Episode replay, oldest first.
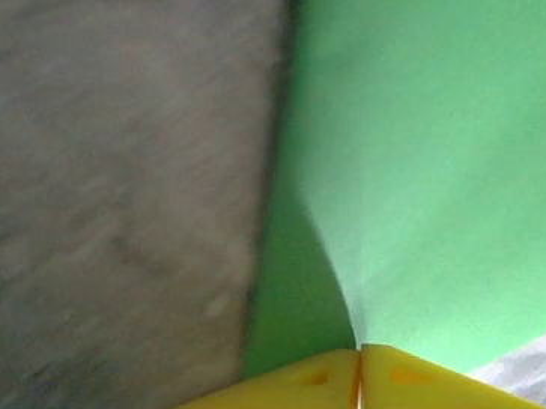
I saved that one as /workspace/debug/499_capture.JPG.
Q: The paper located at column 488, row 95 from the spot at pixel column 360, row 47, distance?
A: About 2.7 centimetres, straight-line.
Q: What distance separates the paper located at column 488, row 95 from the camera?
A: 8.2 centimetres.
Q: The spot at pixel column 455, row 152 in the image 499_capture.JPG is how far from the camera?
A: 8.4 centimetres, roughly.
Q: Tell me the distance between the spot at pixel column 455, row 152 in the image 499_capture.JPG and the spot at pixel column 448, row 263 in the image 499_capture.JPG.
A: They're about 2.2 centimetres apart.
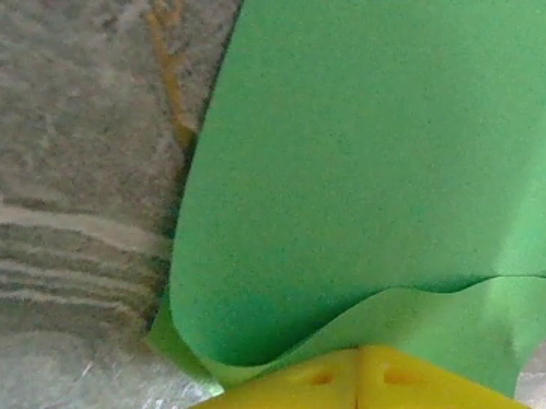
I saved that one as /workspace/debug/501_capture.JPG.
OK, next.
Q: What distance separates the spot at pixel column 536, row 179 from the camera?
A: The depth is 9.0 centimetres.
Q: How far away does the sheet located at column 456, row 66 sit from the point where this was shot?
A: Roughly 6.5 centimetres from the viewpoint.
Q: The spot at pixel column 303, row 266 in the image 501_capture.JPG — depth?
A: 7.3 centimetres or so.
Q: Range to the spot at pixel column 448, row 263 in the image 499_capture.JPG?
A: The spot at pixel column 448, row 263 in the image 499_capture.JPG sits about 9.7 centimetres away.
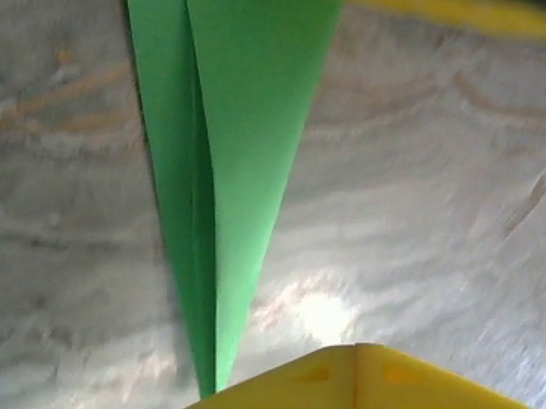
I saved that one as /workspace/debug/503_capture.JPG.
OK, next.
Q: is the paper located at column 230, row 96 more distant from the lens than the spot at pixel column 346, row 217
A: no
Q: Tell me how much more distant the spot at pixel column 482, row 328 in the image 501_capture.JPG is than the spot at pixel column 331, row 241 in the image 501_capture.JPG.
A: 4.0 centimetres farther.
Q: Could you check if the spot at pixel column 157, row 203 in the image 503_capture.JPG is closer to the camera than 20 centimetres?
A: yes
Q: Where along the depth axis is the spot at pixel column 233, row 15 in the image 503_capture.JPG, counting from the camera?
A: The depth is 11.8 centimetres.
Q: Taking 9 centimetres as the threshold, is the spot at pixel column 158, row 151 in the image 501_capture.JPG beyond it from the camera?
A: no
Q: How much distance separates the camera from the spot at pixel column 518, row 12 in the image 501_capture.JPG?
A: Its depth is about 6.4 centimetres.
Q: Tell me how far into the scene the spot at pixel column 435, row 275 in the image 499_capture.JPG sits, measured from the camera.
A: Maybe 9.7 centimetres.
